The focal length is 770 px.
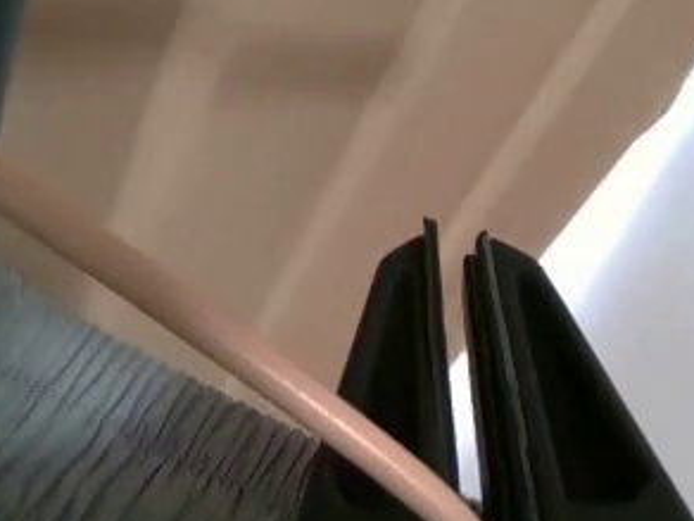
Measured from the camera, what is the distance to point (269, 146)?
1.836 feet

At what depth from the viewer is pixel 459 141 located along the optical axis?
681 millimetres

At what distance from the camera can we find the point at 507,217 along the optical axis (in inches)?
33.24

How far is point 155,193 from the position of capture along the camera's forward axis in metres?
0.53

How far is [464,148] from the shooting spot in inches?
27.38

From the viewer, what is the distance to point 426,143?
2.167ft

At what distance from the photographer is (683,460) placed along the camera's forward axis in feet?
2.99

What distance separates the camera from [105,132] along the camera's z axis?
0.47m
